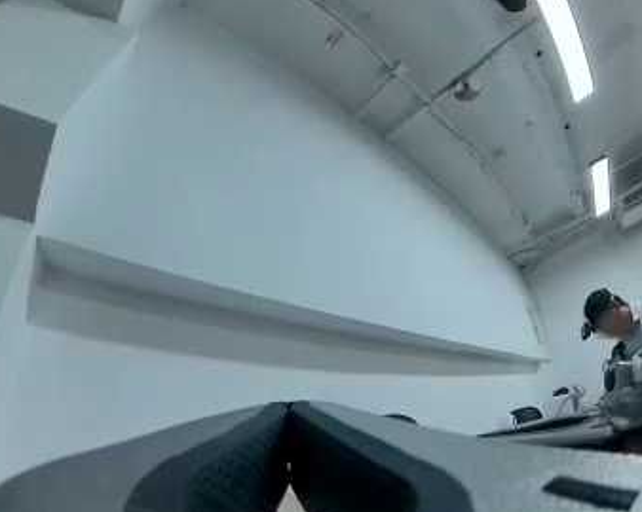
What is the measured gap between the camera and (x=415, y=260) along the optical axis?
1.557 meters

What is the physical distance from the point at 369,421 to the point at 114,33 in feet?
3.389

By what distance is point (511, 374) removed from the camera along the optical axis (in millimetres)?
2429

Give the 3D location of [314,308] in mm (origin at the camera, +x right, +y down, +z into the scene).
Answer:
(-19, 161, 871)

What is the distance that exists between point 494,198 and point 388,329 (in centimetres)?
269.3

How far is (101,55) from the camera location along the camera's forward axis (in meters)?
0.503

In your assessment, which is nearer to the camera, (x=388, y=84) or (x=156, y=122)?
(x=156, y=122)

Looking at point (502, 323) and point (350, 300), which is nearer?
point (350, 300)

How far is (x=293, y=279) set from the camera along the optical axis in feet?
2.832

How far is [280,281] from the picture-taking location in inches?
32.36

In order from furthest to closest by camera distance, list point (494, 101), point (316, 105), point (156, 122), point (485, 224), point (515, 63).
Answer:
point (485, 224) > point (494, 101) > point (515, 63) > point (316, 105) > point (156, 122)

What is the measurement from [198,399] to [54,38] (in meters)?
1.003

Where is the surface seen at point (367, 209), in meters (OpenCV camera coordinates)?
(0.236, -0.234, 1.435)

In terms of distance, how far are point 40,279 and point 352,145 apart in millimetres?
1693

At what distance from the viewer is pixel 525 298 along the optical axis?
149.73 inches

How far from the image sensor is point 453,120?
2402mm

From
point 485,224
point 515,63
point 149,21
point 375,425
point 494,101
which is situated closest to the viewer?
point 375,425

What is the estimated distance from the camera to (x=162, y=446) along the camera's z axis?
66 millimetres

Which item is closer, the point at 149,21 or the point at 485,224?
the point at 149,21

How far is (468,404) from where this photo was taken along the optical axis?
5.204ft

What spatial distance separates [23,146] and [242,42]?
1.587 meters

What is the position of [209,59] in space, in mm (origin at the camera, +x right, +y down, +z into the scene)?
(-506, -953, 1150)

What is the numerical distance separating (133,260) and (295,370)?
1.979ft
